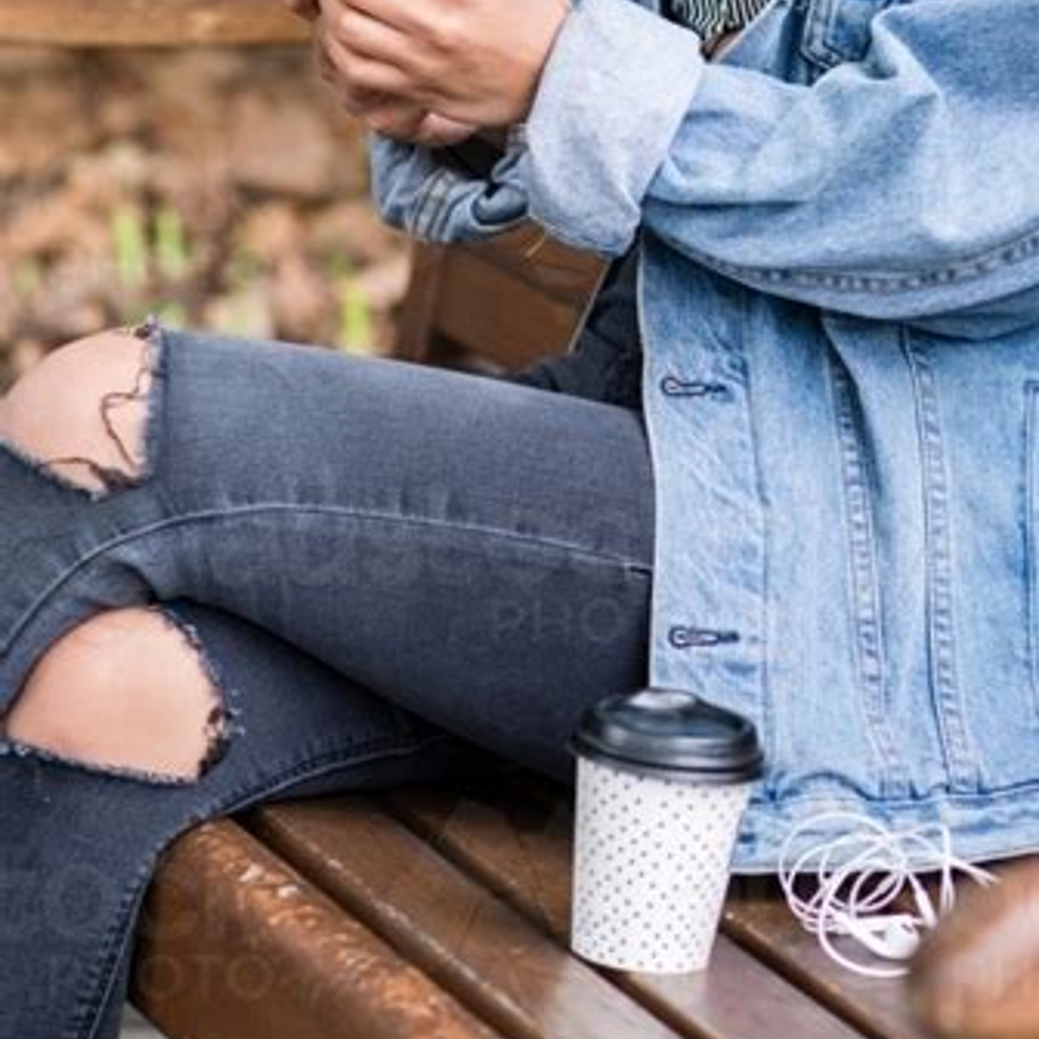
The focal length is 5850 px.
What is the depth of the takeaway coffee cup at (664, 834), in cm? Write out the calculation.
Opposite edges: (685, 692), (609, 970)
Physical size ~ 16.4 cm
Size in the image = sqrt((685 - 609)**2 + (970 - 692)**2) = 288 px
Depth = focal length * physical size / size in the image = 5850 * 16.4 / 288 = 333.1 cm
